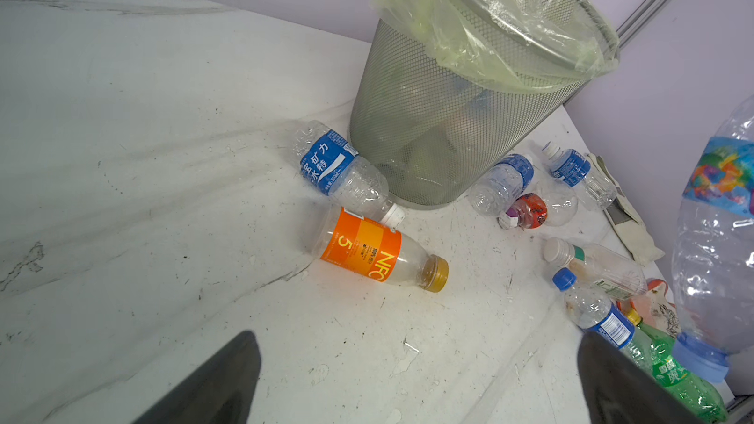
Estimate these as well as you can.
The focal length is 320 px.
**Question:** To pick up the orange-label bottle at pixel (366, 244), how wide is it across? A rough figure will do.
**Answer:** 7 cm.

**Question:** closest to cam between the orange-label bottle at pixel (366, 244) and the white-capped blue bottle at pixel (571, 168)?
**Answer:** The orange-label bottle.

